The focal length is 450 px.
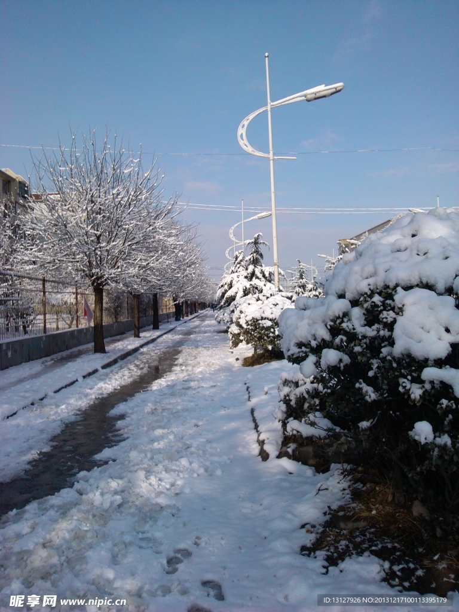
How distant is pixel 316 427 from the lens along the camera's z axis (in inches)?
161

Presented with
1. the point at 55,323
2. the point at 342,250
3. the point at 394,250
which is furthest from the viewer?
the point at 342,250

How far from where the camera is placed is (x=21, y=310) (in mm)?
14109

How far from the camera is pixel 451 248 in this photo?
3.16m

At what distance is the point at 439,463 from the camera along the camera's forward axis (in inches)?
109

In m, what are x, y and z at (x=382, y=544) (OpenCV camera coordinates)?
(1.08, 1.68, 3.21)

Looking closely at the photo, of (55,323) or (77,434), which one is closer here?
(77,434)

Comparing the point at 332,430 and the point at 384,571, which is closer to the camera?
the point at 384,571

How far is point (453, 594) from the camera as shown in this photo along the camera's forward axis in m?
2.62

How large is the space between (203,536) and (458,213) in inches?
133

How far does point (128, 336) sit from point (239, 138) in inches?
551

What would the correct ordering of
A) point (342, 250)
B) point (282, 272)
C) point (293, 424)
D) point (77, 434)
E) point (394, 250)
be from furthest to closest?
1. point (342, 250)
2. point (282, 272)
3. point (77, 434)
4. point (293, 424)
5. point (394, 250)

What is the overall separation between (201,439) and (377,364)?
3605mm

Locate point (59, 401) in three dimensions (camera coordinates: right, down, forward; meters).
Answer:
(-3.33, 1.88, 8.87)

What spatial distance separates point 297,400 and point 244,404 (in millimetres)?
4113

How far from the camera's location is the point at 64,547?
11.3 ft

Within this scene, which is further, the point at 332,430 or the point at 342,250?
the point at 342,250

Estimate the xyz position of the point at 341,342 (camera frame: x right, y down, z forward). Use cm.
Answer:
(86, 28, 348)

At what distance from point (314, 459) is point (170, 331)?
2631 centimetres

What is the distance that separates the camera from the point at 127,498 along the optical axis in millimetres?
4336

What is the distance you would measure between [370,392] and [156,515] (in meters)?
2.22

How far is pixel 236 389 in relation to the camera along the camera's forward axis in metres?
9.69

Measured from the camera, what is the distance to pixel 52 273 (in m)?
17.1
